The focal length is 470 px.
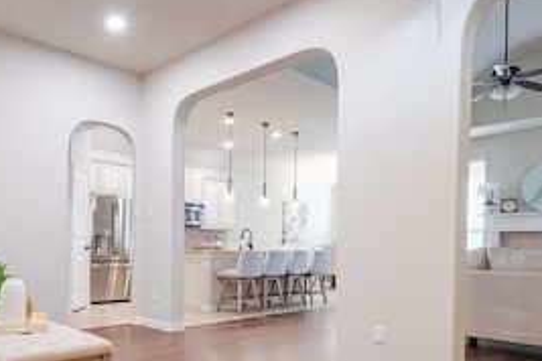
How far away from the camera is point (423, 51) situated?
3401 mm

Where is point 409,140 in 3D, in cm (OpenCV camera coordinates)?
(87, -21, 338)

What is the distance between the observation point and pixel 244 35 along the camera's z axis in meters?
4.66

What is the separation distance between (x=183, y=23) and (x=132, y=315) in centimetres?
335

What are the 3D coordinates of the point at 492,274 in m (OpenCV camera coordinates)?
(1.95, 0.91, 4.53)

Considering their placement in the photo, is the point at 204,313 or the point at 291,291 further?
the point at 291,291

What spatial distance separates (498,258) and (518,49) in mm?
3736

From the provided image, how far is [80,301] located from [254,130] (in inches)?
165

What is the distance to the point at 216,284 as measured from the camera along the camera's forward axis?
6955 millimetres

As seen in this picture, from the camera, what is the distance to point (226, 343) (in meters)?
4.50

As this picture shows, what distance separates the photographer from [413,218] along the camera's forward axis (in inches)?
129

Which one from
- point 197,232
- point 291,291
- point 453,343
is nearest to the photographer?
point 453,343

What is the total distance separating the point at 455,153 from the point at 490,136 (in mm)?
5752

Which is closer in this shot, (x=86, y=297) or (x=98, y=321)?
(x=98, y=321)

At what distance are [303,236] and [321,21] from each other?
803cm

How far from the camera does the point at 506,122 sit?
773 centimetres

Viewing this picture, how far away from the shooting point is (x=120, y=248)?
768 cm

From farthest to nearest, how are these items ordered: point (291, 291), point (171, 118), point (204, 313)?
point (291, 291) > point (204, 313) > point (171, 118)

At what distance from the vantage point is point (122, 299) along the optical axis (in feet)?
25.7

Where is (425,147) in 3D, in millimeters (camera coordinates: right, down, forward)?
(949, -169, 3295)

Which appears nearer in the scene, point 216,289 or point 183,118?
point 183,118

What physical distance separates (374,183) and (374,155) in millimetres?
200

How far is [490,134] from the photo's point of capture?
8.34m
